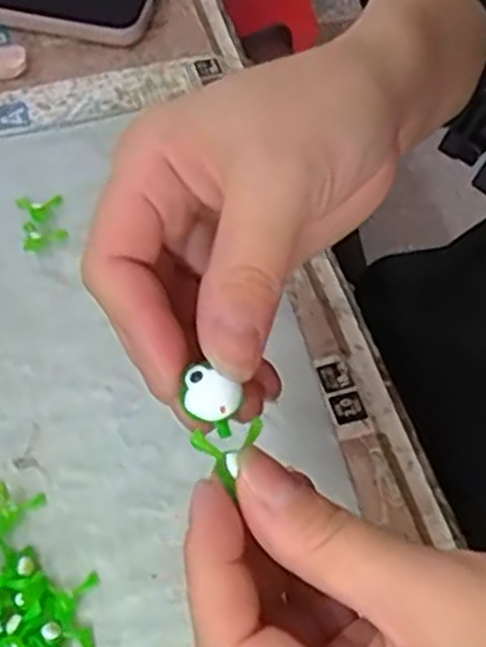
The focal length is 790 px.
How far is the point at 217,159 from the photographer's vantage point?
200mm

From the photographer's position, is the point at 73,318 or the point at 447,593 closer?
the point at 447,593

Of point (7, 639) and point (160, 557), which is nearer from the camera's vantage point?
point (7, 639)

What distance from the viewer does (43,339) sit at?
1.076 feet

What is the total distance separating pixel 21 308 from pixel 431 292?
21.5cm

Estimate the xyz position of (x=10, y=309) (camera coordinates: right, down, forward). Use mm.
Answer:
(-100, -6, 336)

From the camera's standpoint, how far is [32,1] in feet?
1.427

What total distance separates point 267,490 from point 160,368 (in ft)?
0.128

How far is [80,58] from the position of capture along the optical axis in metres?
0.422

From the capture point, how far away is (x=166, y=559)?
0.280 metres

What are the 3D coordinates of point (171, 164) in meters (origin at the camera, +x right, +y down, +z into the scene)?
(-0.018, -0.040, 0.202)

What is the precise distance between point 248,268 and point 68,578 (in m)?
0.147

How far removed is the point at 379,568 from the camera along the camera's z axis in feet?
0.551

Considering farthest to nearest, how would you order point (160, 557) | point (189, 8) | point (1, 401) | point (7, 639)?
point (189, 8) → point (1, 401) → point (160, 557) → point (7, 639)

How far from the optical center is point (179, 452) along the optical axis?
303 millimetres

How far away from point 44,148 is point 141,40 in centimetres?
9.0

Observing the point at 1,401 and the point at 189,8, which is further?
the point at 189,8

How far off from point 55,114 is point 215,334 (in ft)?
0.826

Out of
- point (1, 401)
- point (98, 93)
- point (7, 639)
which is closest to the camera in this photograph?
point (7, 639)

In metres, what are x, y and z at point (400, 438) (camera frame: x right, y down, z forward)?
(0.063, 0.046, 0.315)

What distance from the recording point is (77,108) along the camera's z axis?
40.0 centimetres

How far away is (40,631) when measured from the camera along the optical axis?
0.257 meters
